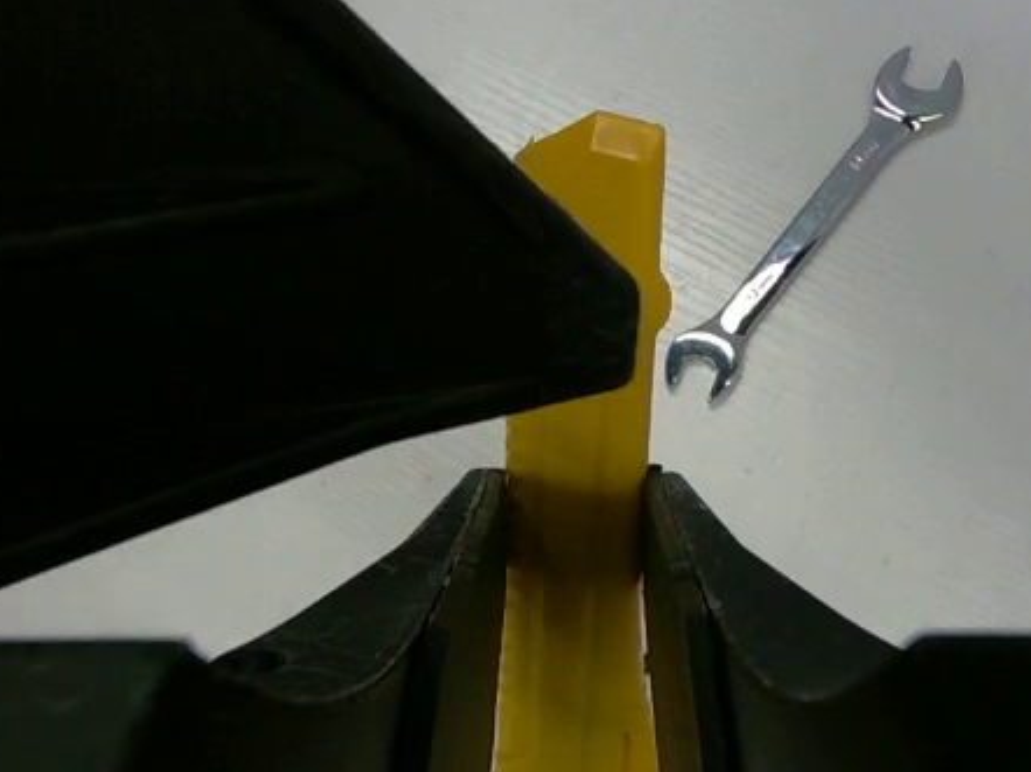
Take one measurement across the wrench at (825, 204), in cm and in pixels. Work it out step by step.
Physical size ≈ 12.2 cm
Endpoints: (700, 359), (919, 89)
Size in pixels = √((919 - 700)² + (359 - 89)²) = 348 px
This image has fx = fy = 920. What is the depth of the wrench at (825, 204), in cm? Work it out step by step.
Depth = focal length · physical size / size in pixels = 920 · 12.2 / 348 = 32.3 cm
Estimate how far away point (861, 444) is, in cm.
29.9
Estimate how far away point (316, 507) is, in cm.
32.8
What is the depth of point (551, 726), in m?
0.145
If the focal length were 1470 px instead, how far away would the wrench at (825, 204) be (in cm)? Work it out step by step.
Depth = focal length · physical size / size in pixels = 1470 · 12.2 / 348 = 51.5 cm
